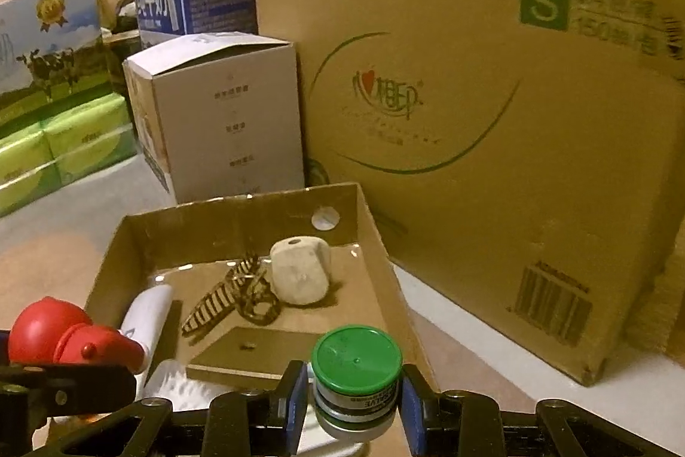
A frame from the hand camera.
1. Taking the large cardboard carton located at (511, 32) as the fixed target, in which direction, right or left, must the small green-lidded jar travel within the frame?
right
2. Looking at the picture, would you say the smaller white box located at (212, 100) is left or right of the small green-lidded jar?
left
3. Image-space vertical direction needed to move the small green-lidded jar onto the large cardboard carton located at (511, 32): up or down?
up
